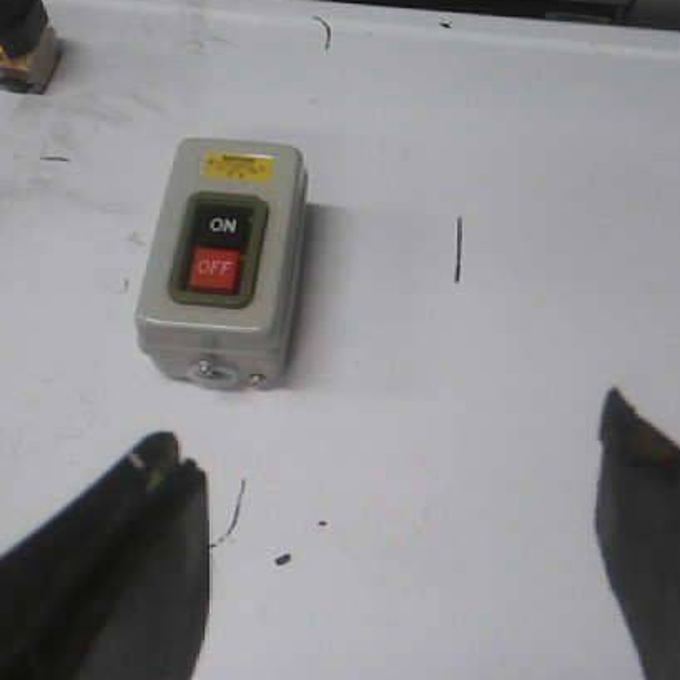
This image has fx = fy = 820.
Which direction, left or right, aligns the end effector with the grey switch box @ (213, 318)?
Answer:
left
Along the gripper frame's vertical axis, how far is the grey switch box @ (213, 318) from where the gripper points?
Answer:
down by 5.9 centimeters
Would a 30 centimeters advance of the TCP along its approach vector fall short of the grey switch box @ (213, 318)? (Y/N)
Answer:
N
